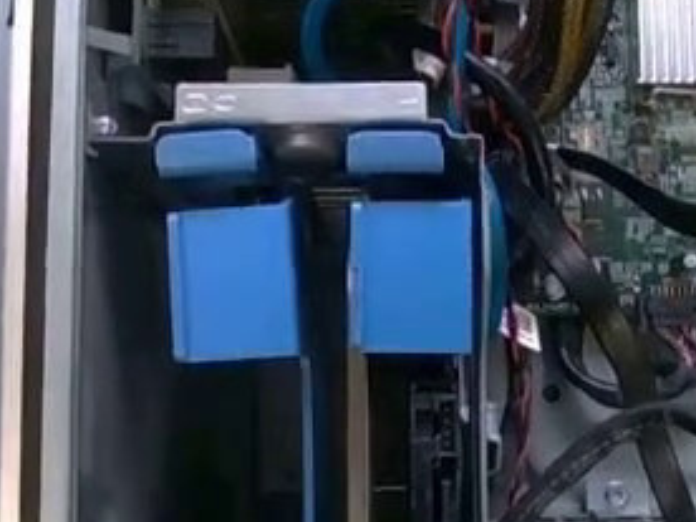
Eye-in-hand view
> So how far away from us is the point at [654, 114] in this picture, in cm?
Approximately 30.8 cm.
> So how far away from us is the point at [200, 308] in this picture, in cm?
Approximately 17.1 cm.
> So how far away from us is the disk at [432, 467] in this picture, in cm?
Approximately 17.2 cm.
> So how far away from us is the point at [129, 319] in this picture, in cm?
Approximately 19.6 cm.
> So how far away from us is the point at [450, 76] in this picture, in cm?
Approximately 22.6 cm.
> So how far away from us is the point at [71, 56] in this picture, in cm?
Approximately 16.6 cm.
